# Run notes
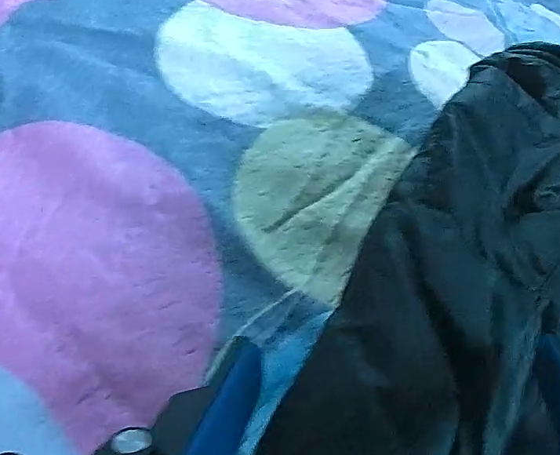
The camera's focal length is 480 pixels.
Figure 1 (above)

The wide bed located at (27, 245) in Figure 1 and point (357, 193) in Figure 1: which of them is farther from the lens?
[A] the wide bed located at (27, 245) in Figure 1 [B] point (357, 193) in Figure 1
[B]
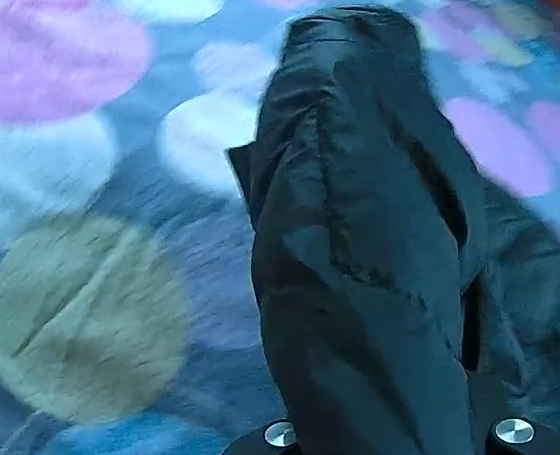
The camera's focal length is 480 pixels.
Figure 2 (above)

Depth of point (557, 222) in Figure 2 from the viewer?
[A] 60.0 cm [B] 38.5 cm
[B]
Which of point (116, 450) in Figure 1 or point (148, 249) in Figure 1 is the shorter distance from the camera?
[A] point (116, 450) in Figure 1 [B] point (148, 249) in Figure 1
[A]
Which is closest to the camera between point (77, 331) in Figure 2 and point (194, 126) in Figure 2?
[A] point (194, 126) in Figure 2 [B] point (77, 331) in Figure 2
[B]
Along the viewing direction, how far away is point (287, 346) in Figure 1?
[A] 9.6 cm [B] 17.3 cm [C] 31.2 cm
[B]
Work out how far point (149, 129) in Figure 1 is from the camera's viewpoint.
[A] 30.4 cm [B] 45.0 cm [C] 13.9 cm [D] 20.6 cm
[D]
